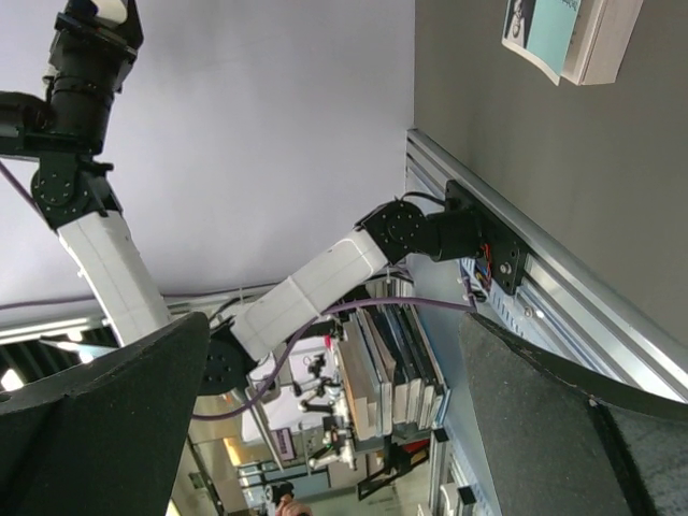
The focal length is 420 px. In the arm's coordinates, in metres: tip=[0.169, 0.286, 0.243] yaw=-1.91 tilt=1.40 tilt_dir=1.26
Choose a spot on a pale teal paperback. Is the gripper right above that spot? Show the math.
Pale teal paperback: pixel (543, 26)
Going straight down, the gripper lands: right of the image
Offset right in the image ≈ -0.229 m
Offset up in the image ≈ -0.006 m
Image right, in the arm's axes = (cos(yaw), sin(yaw)) = (cos(-1.91), sin(-1.91)) = (-0.333, -0.943)
Image up, in the arm's axes = (-sin(yaw), cos(yaw)) = (0.943, -0.333)
Move = offset right · image right + offset up · image up = -0.229 · (-0.333, -0.943) + (-0.006) · (0.943, -0.333) = (0.071, 0.218) m
New position = tip + move = (0.169, 0.286) + (0.071, 0.218) = (0.240, 0.504) m
Distance to move = √(0.071² + 0.218²) = 0.229 m
Lined up (within 0.02 m)? 0.229 ≥ 0.02, so no
